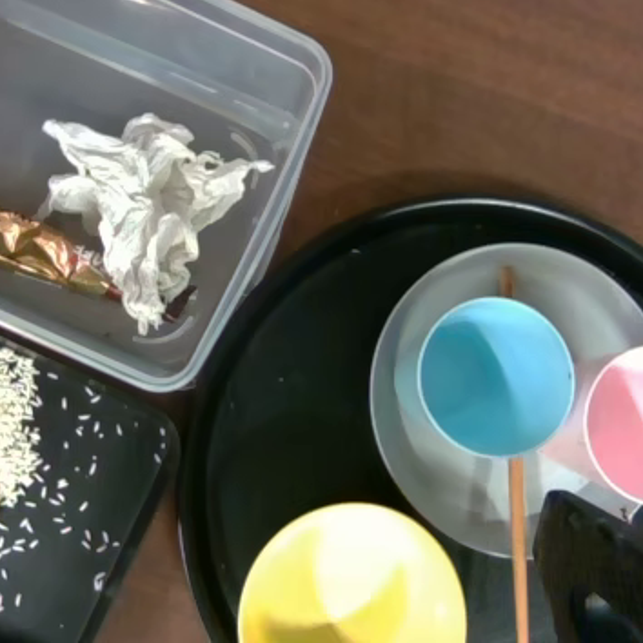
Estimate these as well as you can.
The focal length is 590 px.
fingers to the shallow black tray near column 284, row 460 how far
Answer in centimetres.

27.1

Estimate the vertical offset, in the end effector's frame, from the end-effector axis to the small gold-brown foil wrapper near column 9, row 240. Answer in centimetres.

3.7 down

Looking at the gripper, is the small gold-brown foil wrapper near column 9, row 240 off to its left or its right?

left

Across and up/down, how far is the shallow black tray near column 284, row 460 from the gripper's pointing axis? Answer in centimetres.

1.7 right and 16.5 down

